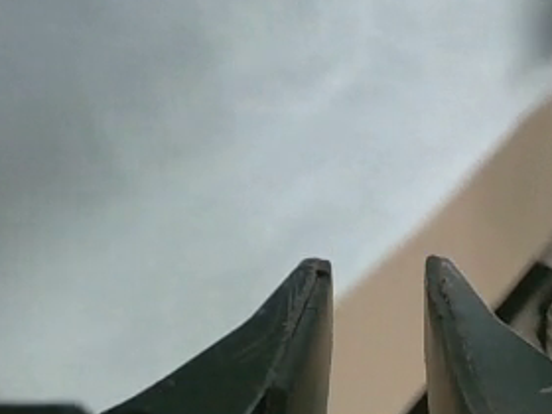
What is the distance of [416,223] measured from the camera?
0.935ft

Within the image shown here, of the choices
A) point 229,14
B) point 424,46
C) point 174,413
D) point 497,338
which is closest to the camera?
point 174,413

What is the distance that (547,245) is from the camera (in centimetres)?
45.0

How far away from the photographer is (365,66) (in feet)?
0.717

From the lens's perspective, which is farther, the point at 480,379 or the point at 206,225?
the point at 206,225

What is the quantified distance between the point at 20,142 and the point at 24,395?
66 mm

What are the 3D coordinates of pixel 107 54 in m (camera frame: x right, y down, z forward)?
(-0.033, -0.031, 0.157)

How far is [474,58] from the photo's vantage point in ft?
0.858

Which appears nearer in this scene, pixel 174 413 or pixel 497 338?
pixel 174 413

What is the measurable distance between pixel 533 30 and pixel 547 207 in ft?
0.522

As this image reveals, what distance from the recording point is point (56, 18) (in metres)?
0.147

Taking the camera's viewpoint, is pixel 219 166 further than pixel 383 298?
No

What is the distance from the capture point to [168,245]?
19.6 cm

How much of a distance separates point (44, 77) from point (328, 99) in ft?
0.280

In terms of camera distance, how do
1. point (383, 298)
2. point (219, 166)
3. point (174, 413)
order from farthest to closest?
point (383, 298) > point (219, 166) > point (174, 413)

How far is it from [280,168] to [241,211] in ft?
0.053

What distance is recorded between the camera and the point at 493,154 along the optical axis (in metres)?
0.336

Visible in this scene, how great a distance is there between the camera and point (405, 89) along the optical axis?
9.39 inches

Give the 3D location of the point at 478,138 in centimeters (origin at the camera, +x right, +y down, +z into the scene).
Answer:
(7.9, -2.7, 29.5)

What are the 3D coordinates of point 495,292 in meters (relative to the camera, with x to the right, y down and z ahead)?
(0.121, 0.047, 0.416)

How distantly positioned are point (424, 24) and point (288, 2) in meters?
0.063

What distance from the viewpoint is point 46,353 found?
0.187 m

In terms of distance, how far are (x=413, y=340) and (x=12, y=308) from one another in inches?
8.95
